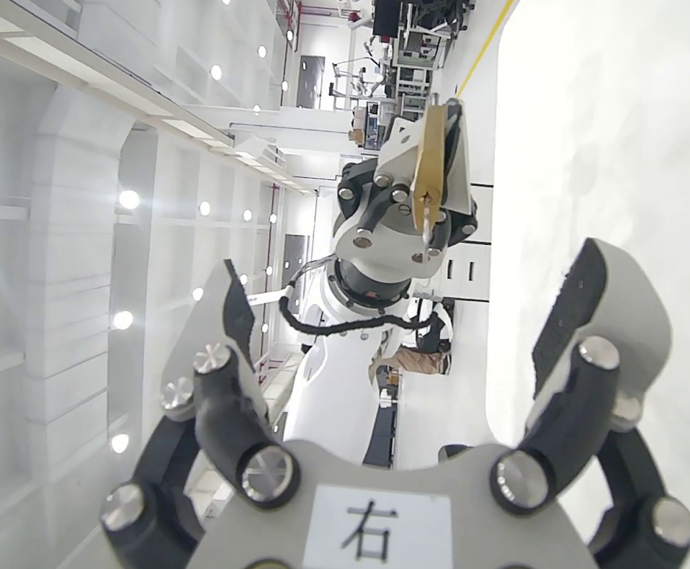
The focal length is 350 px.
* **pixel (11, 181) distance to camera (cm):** 345.8
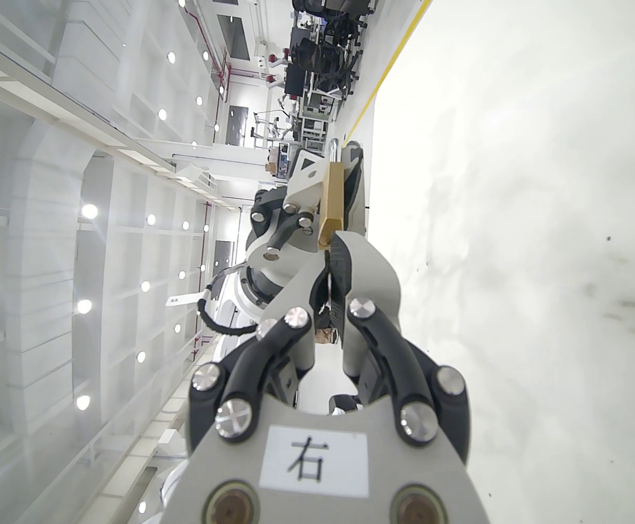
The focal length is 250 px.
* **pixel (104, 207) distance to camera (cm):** 411.0
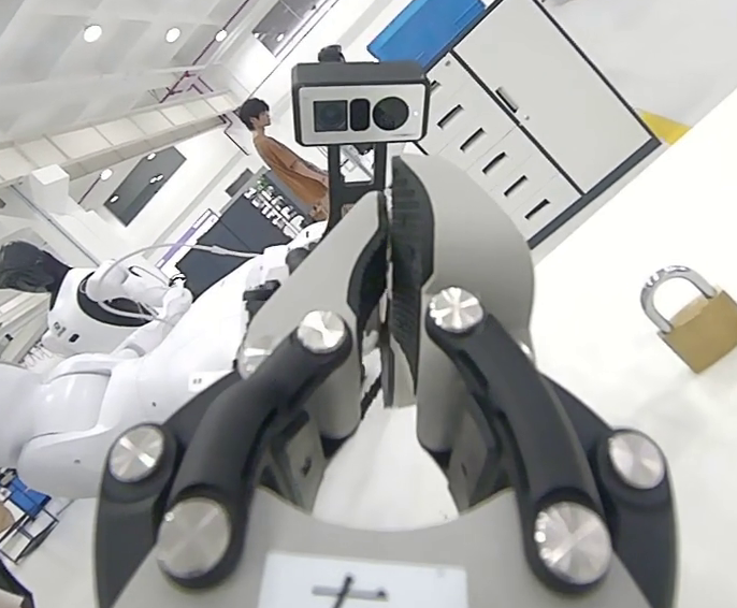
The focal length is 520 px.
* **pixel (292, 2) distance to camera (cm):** 623.6
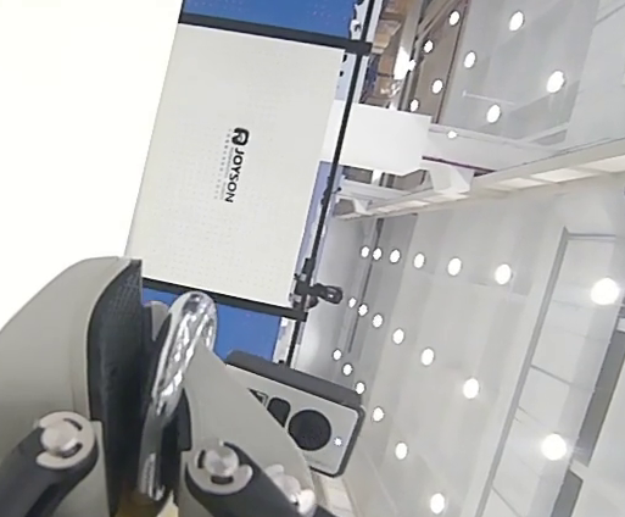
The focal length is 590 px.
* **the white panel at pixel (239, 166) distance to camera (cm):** 308.7
